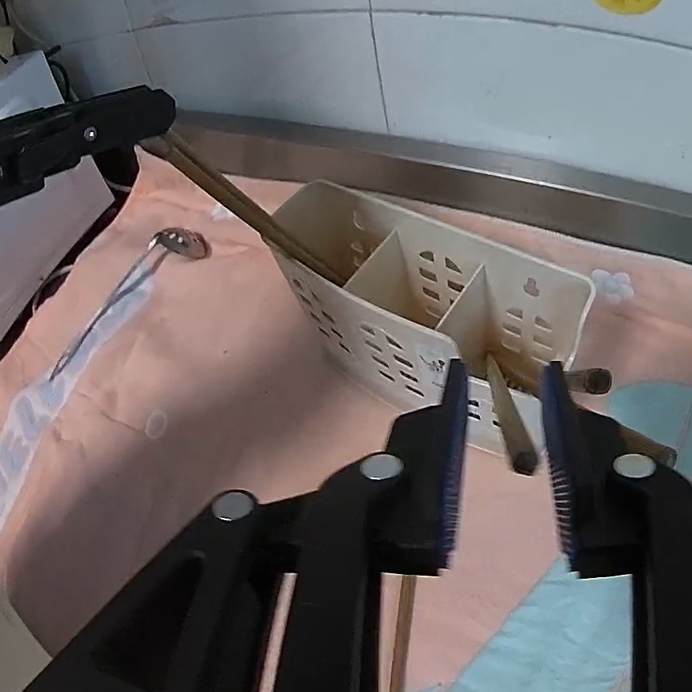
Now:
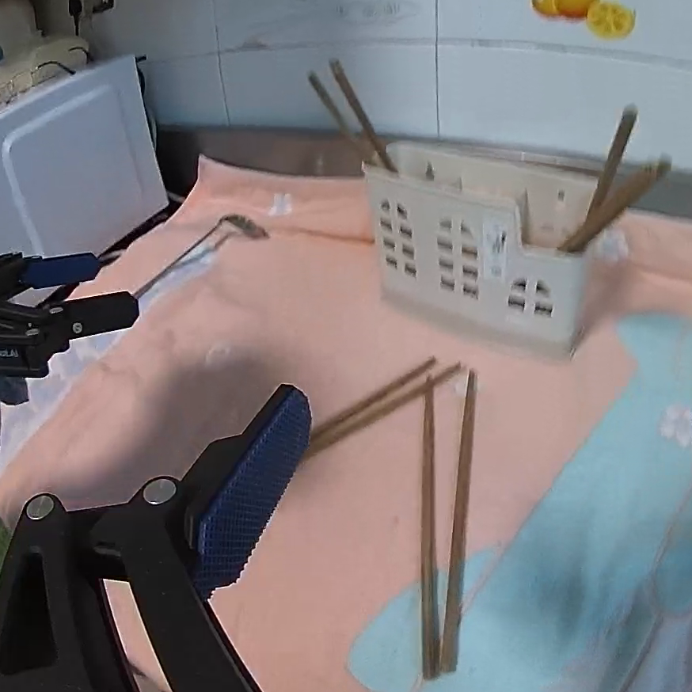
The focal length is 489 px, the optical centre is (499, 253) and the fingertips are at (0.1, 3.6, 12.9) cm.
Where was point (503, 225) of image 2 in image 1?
[438, 353]
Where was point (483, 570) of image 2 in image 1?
out of view
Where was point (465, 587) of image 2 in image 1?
out of view
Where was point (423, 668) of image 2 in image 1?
out of view
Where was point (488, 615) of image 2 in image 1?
out of view
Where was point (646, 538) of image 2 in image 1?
out of view
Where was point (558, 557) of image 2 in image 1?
out of view
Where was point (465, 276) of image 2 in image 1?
[404, 377]
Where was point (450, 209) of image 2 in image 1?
[371, 319]
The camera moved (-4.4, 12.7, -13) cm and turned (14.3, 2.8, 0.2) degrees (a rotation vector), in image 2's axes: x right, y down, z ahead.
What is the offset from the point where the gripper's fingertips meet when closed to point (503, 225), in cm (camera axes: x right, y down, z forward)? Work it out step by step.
In image 1: (438, 353)
Lens distortion: small
Corrected for the turn = (438, 353) rotated by (-14.3, -2.8, -0.2) degrees = (407, 492)
Shift in y = 492 - 225 = 267 px
Pixels from centre = 492 - 253 = 239 px
Depth = (focal length * move down - pixels from centre * move ahead) / shift = (489 * 12.7 - 239 * (-13)) / 267 = (6210.3 - (-3107)) / 267 = 9317.3 / 267 = 34.9 cm
Right of the camera = (x - centre x) * depth / focal length = (503 - 499) * 34.9 / 489 = 0.3 cm
Down from the camera = (y - centre y) * depth / focal length = (225 - 253) * 34.9 / 489 = -2.0 cm
From the fingertips = (right, down, depth) - fingertips = (0.3, -2.0, 34.9) - (0.1, 3.6, 12.9) = (0.2, -5.6, 22.0) cm
Would closing now pinch that exact spot? no
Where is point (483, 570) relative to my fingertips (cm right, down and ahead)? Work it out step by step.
In image 1: out of view, so can't triangulate
Estimated depth ~ 25.0 cm
Right of the camera ~ -1.0 cm
Down from the camera ~ 19.1 cm
From the fingertips = (right, down, depth) - fingertips = (-1.0, 19.1, 25.0) - (0.1, 3.6, 12.9) = (-1.1, 15.5, 12.1) cm
Would closing now pinch that exact spot? no
